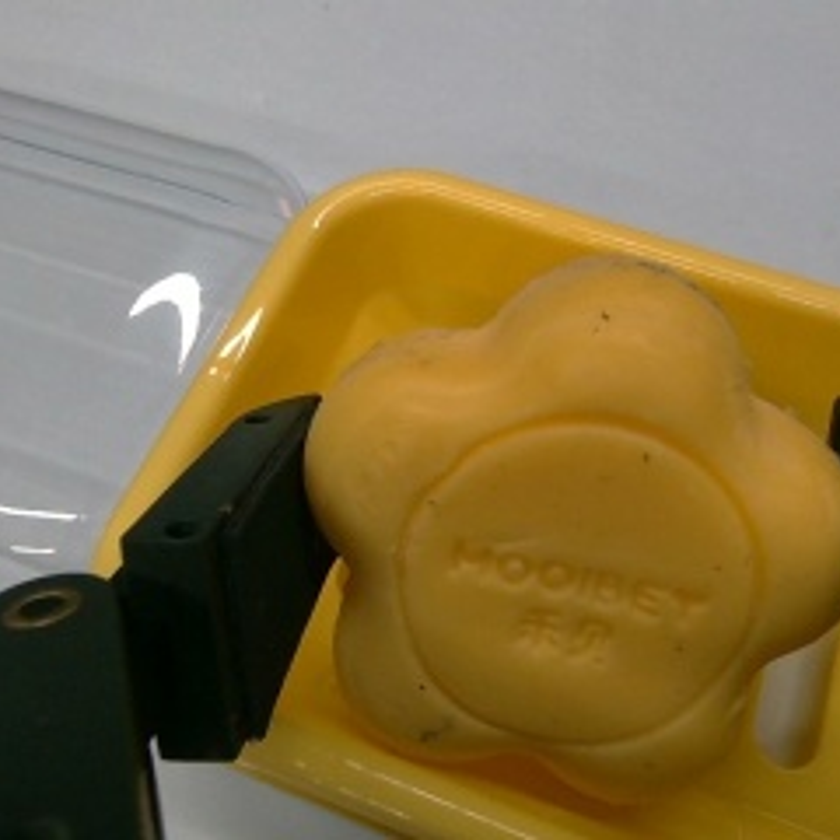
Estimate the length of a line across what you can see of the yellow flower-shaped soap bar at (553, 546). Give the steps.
Real span ≈ 5.1 cm
Endpoints: (354, 703), (750, 393)
Span in the image = √((750 - 354)² + (703 - 393)²) = 503 px
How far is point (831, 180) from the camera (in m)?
0.173
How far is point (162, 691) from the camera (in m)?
0.067
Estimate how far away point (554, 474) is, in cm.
6.8
